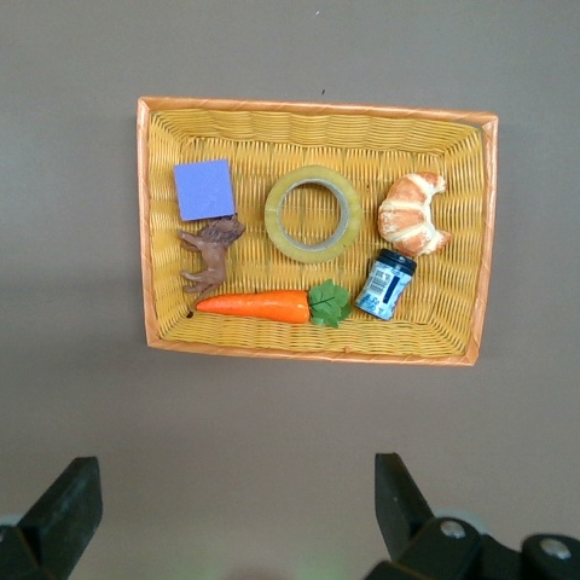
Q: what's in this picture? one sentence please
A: a wicker basket on a grey surface holds a blue block, a brown lion figure, a roll of tape, a carrot, a croissant and a small blue jar, with two black gripper fingers at the bottom of the view.
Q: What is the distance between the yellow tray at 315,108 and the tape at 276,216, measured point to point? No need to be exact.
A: 12 centimetres
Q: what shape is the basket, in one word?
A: rectangular
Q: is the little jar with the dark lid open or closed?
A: it's closed, with its lid on.
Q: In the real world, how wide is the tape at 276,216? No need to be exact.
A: 11 centimetres
